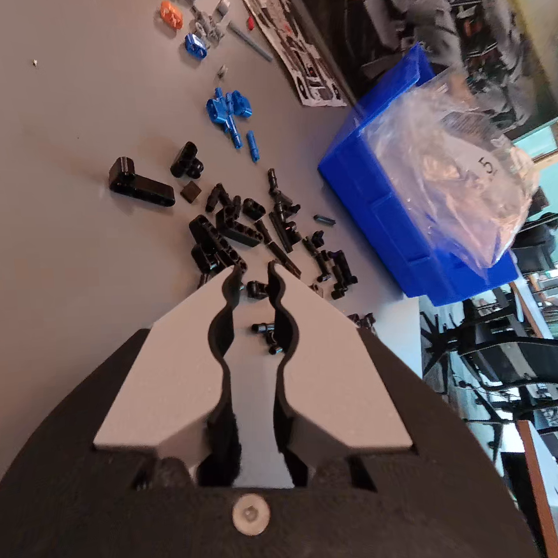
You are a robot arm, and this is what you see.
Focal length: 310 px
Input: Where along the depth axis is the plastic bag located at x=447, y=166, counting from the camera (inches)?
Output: 13.9 in
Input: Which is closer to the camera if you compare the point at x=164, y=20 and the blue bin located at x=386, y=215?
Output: the point at x=164, y=20
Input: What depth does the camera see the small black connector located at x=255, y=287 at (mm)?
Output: 178 mm
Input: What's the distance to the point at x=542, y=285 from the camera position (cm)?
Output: 408.5 cm
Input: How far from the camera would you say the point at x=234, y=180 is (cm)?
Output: 21.1 cm
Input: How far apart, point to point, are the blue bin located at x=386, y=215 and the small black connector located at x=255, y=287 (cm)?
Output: 18.6 cm
